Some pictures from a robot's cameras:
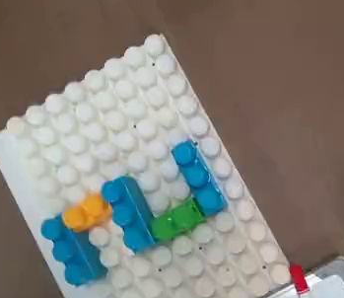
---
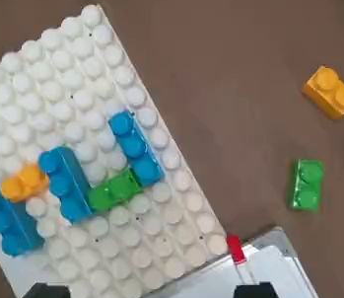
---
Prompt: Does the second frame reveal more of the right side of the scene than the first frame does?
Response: Yes

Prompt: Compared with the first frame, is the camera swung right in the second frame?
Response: Yes

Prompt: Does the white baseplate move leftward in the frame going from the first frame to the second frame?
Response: Yes

